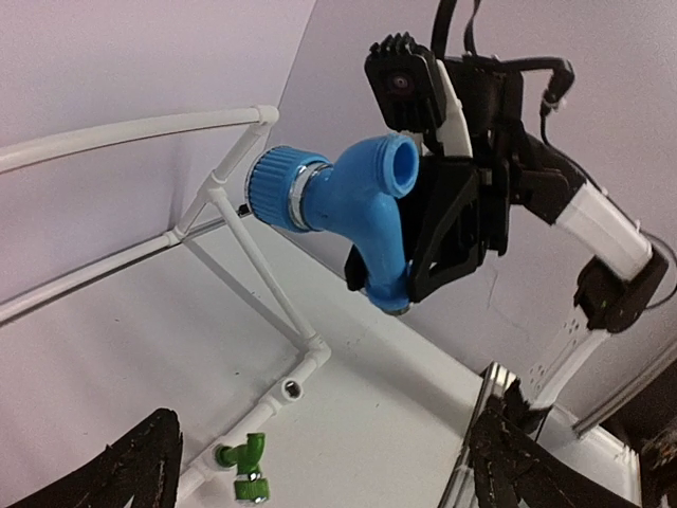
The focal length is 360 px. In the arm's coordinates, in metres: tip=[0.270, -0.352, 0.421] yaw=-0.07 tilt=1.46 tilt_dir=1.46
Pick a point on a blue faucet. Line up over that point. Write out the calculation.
Blue faucet: pixel (299, 193)
Spot straight below the gripper: below the image
Offset right in the image ≈ -0.024 m
Offset up in the image ≈ 0.088 m
Image right, in the arm's axes = (cos(yaw), sin(yaw)) = (cos(-0.07), sin(-0.07)) = (0.998, -0.070)
Image up, in the arm's axes = (-sin(yaw), cos(yaw)) = (0.070, 0.998)
Move = offset right × image right + offset up × image up = -0.024 × (0.998, -0.070) + 0.088 × (0.070, 0.998) = (-0.018, 0.090) m
Goal = tip + move = (0.270, -0.352) + (-0.018, 0.090) = (0.252, -0.262) m
Length of the move = √((-0.018)² + 0.090²) = 0.092 m
Already lined up (within 0.02 m)? 0.092 ≥ 0.02, so no
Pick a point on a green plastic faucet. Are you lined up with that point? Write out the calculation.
Green plastic faucet: pixel (252, 491)
Spot straight below the gripper: below the image
Offset right in the image ≈ 0.034 m
Offset up in the image ≈ 0.077 m
Image right, in the arm's axes = (cos(yaw), sin(yaw)) = (cos(-0.07), sin(-0.07)) = (0.998, -0.070)
Image up, in the arm's axes = (-sin(yaw), cos(yaw)) = (0.070, 0.998)
Move = offset right × image right + offset up × image up = 0.034 × (0.998, -0.070) + 0.077 × (0.070, 0.998) = (0.039, 0.074) m
Goal = tip + move = (0.270, -0.352) + (0.039, 0.074) = (0.309, -0.278) m
Length of the move = √(0.039² + 0.074²) = 0.084 m
Lined up (within 0.02 m)? 0.084 ≥ 0.02, so no
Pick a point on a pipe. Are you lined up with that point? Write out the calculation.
Pipe: pixel (24, 153)
Spot straight below the gripper: below the image
Offset right in the image ≈ -0.267 m
Offset up in the image ≈ 0.191 m
Image right, in the arm's axes = (cos(yaw), sin(yaw)) = (cos(-0.07), sin(-0.07)) = (0.998, -0.070)
Image up, in the arm's axes = (-sin(yaw), cos(yaw)) = (0.070, 0.998)
Move = offset right × image right + offset up × image up = -0.267 × (0.998, -0.070) + 0.191 × (0.070, 0.998) = (-0.253, 0.209) m
Goal = tip + move = (0.270, -0.352) + (-0.253, 0.209) = (0.017, -0.143) m
Length of the move = √((-0.253)² + 0.209²) = 0.328 m
Lined up (within 0.02 m)? 0.328 ≥ 0.02, so no
